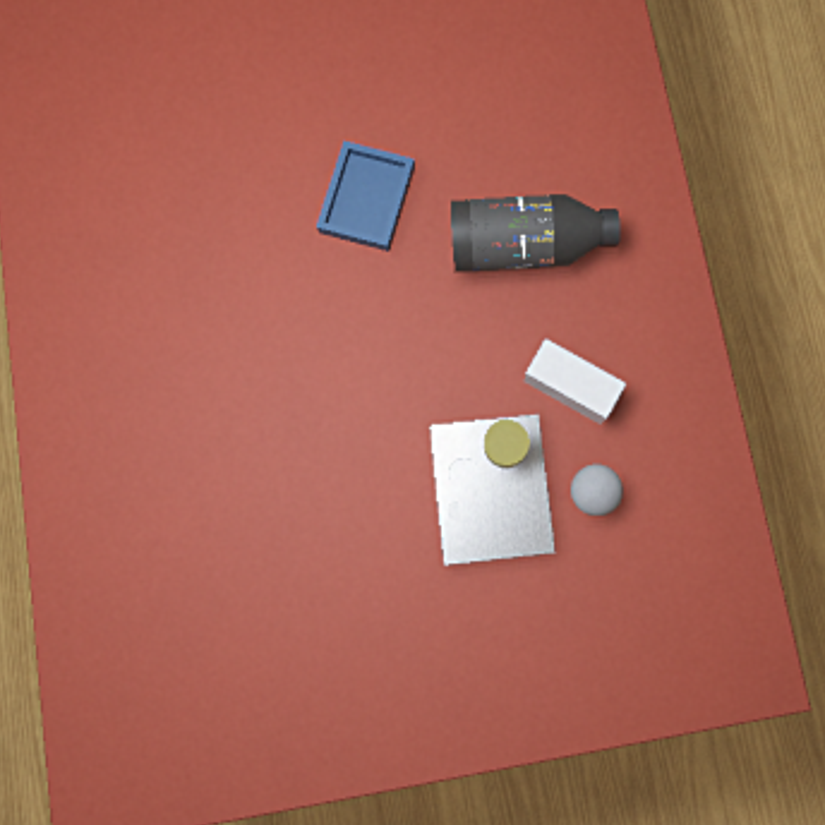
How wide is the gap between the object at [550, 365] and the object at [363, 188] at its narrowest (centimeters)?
roughly 15cm
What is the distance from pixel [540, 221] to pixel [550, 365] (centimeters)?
roughly 11cm
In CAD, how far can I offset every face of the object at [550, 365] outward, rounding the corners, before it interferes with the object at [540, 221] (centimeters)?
roughly 6cm
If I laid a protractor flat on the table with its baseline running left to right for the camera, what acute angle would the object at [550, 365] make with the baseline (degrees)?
roughly 31°
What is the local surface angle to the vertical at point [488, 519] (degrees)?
roughly 90°
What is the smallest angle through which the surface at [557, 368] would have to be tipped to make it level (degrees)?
roughly 0°
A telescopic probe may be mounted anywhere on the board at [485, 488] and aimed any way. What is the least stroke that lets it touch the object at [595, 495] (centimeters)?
roughly 2cm
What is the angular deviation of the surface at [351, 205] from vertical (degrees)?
roughly 89°
